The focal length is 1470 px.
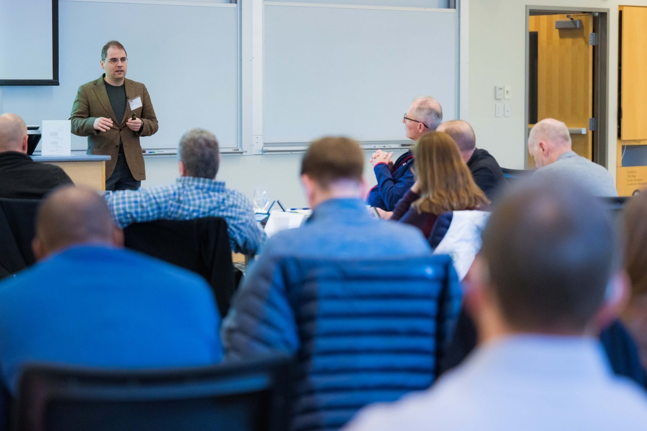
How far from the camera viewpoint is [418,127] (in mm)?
9633

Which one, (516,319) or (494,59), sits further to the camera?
(494,59)

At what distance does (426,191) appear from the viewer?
5949mm

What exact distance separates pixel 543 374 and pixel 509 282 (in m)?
0.12

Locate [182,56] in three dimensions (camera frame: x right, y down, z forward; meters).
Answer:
(-1.25, -1.41, 13.02)

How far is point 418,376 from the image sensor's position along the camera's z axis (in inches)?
122

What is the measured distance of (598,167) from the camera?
25.3 feet

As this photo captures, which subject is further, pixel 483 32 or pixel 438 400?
pixel 483 32

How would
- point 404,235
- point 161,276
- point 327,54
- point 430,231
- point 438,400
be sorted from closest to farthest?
point 438,400 → point 161,276 → point 404,235 → point 430,231 → point 327,54

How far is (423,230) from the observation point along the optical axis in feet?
19.0

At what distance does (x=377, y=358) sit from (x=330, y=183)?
0.92 meters

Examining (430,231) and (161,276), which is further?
(430,231)

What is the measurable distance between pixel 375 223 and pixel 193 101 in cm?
980

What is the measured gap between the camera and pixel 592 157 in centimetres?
1705

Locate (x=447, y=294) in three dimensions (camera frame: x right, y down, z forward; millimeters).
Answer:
(270, 171, 3189)

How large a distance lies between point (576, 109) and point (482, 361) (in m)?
16.0

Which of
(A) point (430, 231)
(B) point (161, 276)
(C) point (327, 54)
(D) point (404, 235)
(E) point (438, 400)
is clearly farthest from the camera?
(C) point (327, 54)

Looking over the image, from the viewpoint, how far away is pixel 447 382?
1.43m

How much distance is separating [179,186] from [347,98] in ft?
29.0

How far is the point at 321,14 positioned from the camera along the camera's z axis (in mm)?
14008

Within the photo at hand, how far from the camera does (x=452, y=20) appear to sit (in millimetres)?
14914

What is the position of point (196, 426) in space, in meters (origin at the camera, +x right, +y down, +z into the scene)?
(-0.18, 0.30, 2.09)

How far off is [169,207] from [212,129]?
7.96 m
